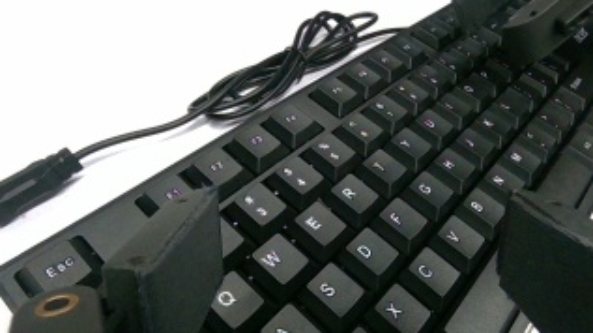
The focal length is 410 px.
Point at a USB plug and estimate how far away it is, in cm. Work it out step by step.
Location: (12, 195)
Endpoints: (1, 181), (17, 213)
Size in pixels = sqrt((17 - 1)^2 + (213 - 181)^2) = 36 px
Actual size ≈ 1.2 cm
Depth = focal length * actual size / size in pixels = 410 * 1.2 / 36 = 13.7 cm
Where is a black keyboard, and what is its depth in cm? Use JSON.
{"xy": [365, 320], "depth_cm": 12.3}
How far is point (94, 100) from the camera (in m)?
0.187
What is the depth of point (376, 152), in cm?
16.2
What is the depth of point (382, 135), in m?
0.170
